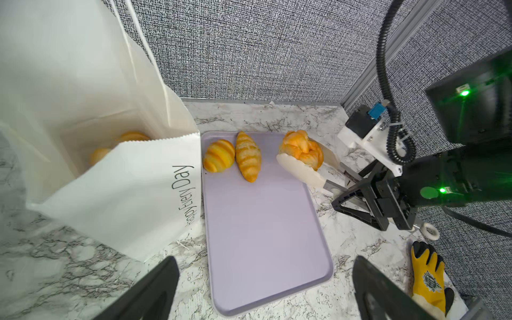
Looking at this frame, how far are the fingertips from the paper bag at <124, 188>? 13.2 centimeters
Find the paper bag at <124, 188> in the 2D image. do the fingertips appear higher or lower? lower
